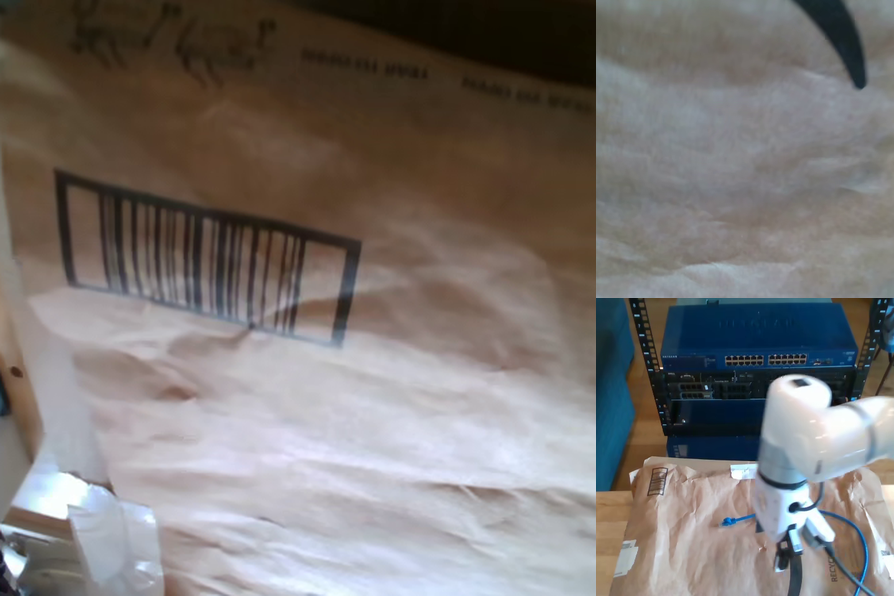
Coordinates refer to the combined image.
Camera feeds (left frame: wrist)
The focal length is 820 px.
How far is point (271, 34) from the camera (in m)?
0.181
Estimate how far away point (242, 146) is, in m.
0.182
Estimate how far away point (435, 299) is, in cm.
19.3
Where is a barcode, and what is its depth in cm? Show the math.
Pixel: (205, 257)
Opposite edges: (57, 226), (353, 295)
Size in the image = sqrt((353 - 57)^2 + (295 - 226)^2) = 304 px
Actual size ≈ 7.7 cm
Depth = focal length * actual size / size in the image = 820 * 7.7 / 304 = 20.8 cm
